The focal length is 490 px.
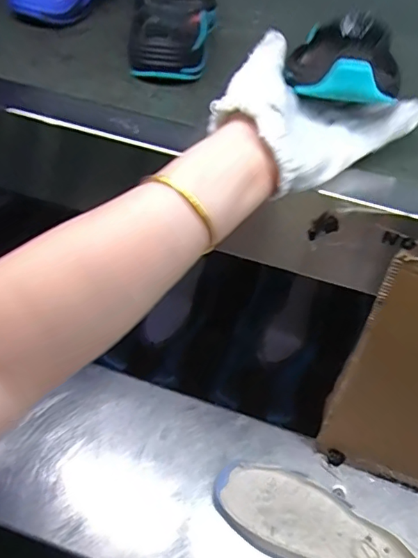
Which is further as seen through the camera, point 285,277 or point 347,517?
point 285,277

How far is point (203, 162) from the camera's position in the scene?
316 mm

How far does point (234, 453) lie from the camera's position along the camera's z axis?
2.163ft

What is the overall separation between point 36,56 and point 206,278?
1.452ft

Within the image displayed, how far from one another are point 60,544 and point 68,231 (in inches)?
18.50

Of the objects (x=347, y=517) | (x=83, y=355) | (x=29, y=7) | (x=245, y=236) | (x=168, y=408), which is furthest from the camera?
(x=245, y=236)

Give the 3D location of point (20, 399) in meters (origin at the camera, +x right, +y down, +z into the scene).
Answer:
(-0.102, 0.066, 0.267)

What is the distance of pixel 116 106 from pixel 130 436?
0.441 m

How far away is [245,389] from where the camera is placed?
786mm

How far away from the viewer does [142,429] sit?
26.78 inches

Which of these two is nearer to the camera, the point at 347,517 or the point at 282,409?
the point at 347,517

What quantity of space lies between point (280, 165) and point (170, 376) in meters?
0.529

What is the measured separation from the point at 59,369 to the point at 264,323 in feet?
1.858

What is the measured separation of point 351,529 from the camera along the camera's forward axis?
58.9 cm

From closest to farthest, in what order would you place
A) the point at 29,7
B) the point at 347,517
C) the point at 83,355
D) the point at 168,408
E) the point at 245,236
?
1. the point at 83,355
2. the point at 29,7
3. the point at 347,517
4. the point at 168,408
5. the point at 245,236

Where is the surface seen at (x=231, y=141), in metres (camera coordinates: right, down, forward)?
(0.015, -0.089, 0.321)

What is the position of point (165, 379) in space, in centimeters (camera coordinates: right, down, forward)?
(-7.0, 16.0, 77.6)

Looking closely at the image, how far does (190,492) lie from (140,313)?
16.25 inches

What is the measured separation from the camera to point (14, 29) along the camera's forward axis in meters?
0.540

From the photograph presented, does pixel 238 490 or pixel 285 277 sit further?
pixel 285 277

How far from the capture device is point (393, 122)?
368 mm

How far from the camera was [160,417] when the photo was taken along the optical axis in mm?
692

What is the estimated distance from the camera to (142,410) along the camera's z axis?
0.698m
